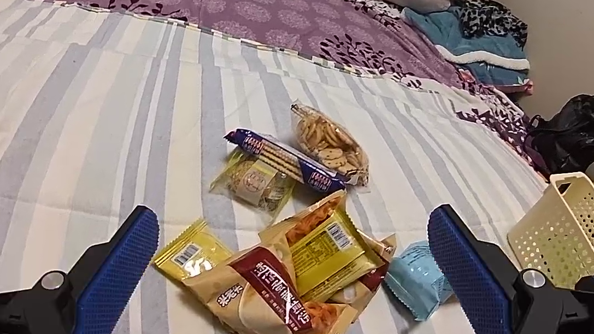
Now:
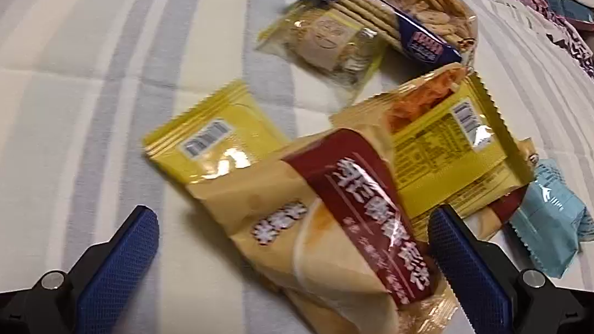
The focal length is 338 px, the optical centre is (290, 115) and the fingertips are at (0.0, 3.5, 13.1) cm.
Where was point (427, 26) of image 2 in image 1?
[324, 162]
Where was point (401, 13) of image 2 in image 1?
[307, 154]
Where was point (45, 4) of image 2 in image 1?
[62, 156]
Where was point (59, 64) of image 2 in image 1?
[86, 205]
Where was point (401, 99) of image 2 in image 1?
[299, 221]
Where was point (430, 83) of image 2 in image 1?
[316, 211]
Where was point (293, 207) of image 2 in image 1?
[236, 287]
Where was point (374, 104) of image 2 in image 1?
[284, 224]
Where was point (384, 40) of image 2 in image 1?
[293, 178]
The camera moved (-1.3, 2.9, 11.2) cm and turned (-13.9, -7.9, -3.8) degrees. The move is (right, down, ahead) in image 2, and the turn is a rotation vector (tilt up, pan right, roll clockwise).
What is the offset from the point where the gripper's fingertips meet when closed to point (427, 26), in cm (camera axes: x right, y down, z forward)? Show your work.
Match in image 1: (324, 162)
Lens distortion: too large to triangulate
Depth by eye ~ 19.9 cm
Right of the camera ~ 8.8 cm
Down from the camera ~ -5.7 cm
Offset = (right, down, depth) - fingertips = (8.8, -5.7, 19.9) - (0.0, 3.5, 13.1) = (8.8, -9.2, 6.8) cm
Would closing now pinch that exact spot? no
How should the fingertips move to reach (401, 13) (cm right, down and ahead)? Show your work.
Match in image 1: (307, 154)
Lens distortion: too large to triangulate
Depth by eye ~ 18.4 cm
Right of the camera ~ 6.5 cm
Down from the camera ~ -6.0 cm
Offset = (right, down, depth) - fingertips = (6.5, -6.0, 18.4) - (0.0, 3.5, 13.1) = (6.5, -9.5, 5.3) cm
Would closing now pinch that exact spot? no
